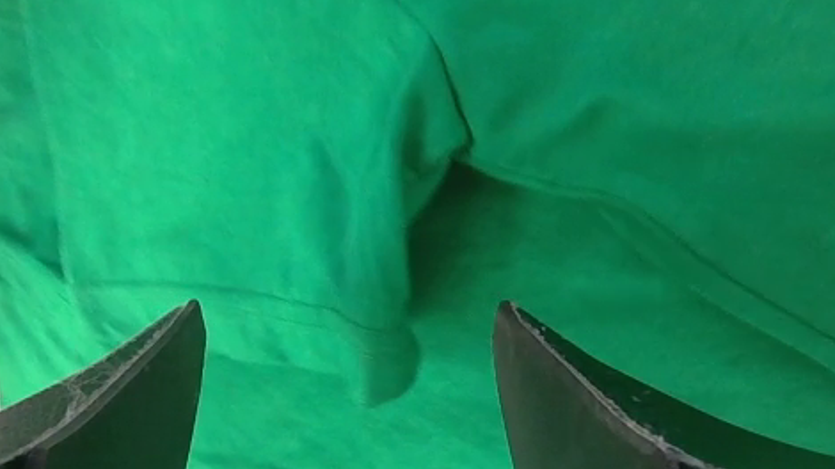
To grasp the green cloth seen at (242, 22), the jaws have to slide left.
Along the camera's viewing axis, the green cloth seen at (242, 22) is 0.202 metres out.
